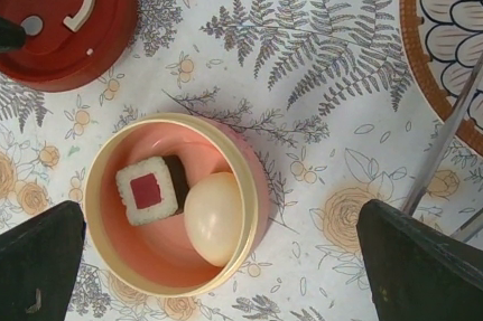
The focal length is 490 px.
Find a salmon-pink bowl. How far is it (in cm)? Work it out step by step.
Pixel: (147, 252)
Edges: (167, 297), (185, 114)
Apparent span = √((185 − 167)² + (297 − 114)²) = 184 px
Actual span ≈ 11.4 cm
Depth = focal length × actual span / apparent span = 490 × 11.4 / 184 = 30.4 cm
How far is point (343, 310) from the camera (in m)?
0.32
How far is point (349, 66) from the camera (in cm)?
30.6
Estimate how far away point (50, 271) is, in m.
0.12
